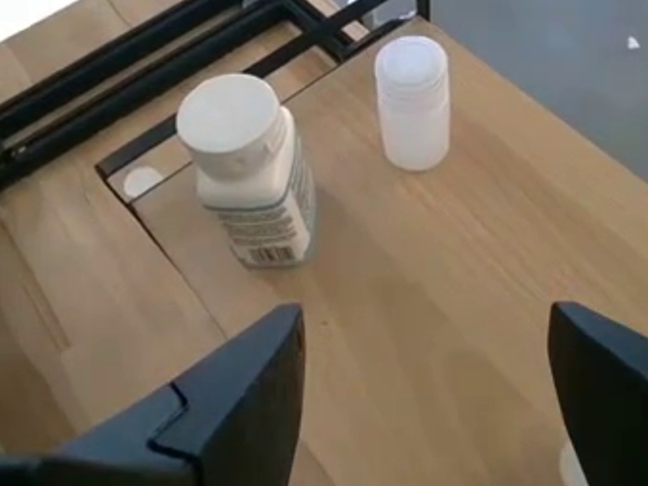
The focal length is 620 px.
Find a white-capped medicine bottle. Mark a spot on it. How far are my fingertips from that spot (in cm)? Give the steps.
Where the fingertips would meet: pixel (437, 327), depth ≈ 10.9 cm
White-capped medicine bottle: pixel (237, 128), depth ≈ 22.9 cm
Ahead = object depth − fingertip depth = 22.9 − 10.9 = 12.0 cm
Right of the fingertips ≈ -6.3 cm
Down from the fingertips ≈ -5.3 cm
Distance = √(ahead² + right² + down²) = √(12.0² + (-6.3)² + (-5.3)²) = 14.6 cm
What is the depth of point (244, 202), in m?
0.243
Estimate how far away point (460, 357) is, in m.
0.260
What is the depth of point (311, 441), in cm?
24.8
